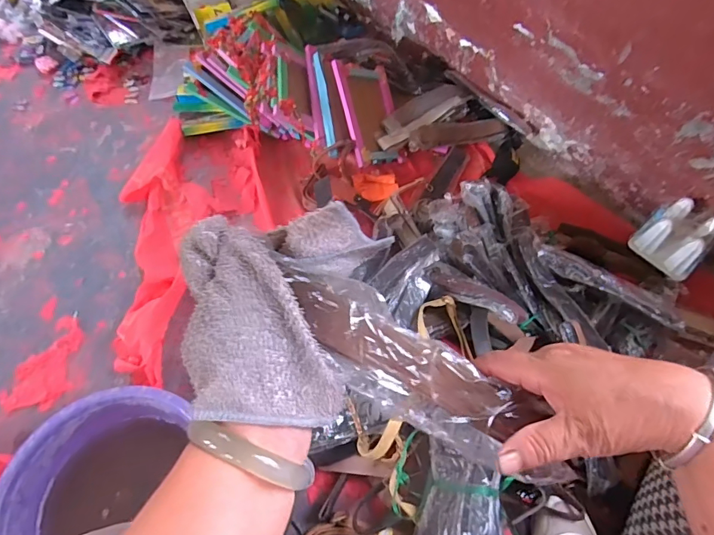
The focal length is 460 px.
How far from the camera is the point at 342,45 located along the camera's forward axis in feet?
3.516

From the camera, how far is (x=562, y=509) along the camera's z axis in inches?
26.46

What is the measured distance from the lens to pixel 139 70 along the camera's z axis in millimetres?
1248

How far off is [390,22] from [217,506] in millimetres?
1305

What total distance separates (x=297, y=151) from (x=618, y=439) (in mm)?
986

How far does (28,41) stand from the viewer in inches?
50.86

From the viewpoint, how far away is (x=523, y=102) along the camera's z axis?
3.544 feet

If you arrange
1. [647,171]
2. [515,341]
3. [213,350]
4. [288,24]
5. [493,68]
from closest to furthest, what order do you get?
[213,350]
[515,341]
[647,171]
[493,68]
[288,24]

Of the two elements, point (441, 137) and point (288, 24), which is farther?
point (288, 24)

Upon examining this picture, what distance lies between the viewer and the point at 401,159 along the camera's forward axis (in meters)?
1.083

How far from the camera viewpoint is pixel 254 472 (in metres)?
0.247

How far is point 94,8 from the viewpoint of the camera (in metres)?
1.195

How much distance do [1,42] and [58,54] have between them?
0.176 metres

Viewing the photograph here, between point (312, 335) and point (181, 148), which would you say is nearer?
point (312, 335)

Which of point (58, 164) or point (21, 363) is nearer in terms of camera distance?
point (21, 363)

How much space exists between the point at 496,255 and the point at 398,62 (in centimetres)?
58.2

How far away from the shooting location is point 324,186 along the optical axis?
0.898 meters

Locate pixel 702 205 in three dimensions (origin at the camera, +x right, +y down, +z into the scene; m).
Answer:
(0.680, -0.123, 0.885)

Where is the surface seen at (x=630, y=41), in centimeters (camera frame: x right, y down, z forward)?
(49.1, -40.6, 81.3)

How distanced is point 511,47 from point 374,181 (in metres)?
0.420

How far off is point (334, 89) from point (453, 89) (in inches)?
12.11

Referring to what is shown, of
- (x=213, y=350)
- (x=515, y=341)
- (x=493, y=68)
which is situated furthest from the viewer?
(x=493, y=68)

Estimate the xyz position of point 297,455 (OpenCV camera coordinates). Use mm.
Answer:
(-34, 109, 270)
